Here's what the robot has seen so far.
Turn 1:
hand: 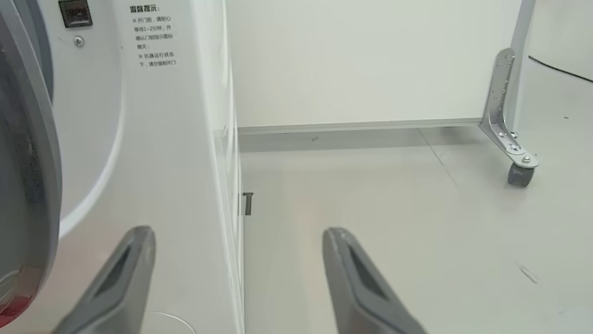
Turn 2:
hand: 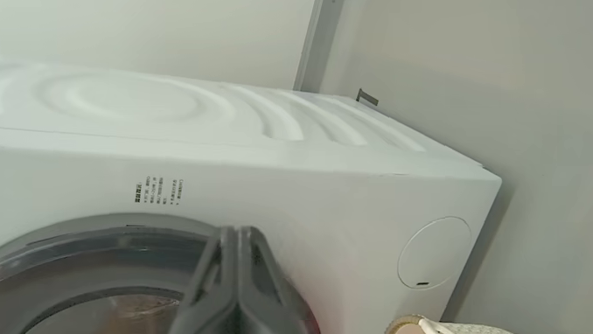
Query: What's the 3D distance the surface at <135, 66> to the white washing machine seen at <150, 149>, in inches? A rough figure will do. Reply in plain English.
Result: The Euclidean distance from the surface at <135, 66> to the white washing machine seen at <150, 149> measures 22in.
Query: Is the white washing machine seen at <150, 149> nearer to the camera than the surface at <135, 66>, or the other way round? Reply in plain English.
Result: In the depth comparison of the surface at <135, 66> and the white washing machine seen at <150, 149>, the closer one is the white washing machine seen at <150, 149>.
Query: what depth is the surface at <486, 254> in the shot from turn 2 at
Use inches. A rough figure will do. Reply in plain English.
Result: From where the picture was taken, the surface at <486, 254> in the shot from turn 2 is about 24in away.
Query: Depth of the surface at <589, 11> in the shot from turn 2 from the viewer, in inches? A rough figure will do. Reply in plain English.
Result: Relative to the camera, the surface at <589, 11> in the shot from turn 2 sits at a depth of 20in.
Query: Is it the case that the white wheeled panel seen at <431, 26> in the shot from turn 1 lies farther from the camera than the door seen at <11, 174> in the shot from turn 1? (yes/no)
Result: yes
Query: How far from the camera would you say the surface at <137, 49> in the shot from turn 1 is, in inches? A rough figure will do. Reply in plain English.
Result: From where the picture was taken, the surface at <137, 49> in the shot from turn 1 is about 13in away.
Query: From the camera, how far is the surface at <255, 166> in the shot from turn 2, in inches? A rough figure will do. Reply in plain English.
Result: Along the camera's viewing axis, the surface at <255, 166> in the shot from turn 2 is 17in out.
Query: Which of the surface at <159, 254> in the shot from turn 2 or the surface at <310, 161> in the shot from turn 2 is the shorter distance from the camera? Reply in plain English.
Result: When the surface at <159, 254> in the shot from turn 2 and the surface at <310, 161> in the shot from turn 2 are compared by distance to the camera, the closer is the surface at <159, 254> in the shot from turn 2.
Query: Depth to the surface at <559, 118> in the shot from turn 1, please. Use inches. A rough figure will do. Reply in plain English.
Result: The photo places the surface at <559, 118> in the shot from turn 1 at a depth of 49in.
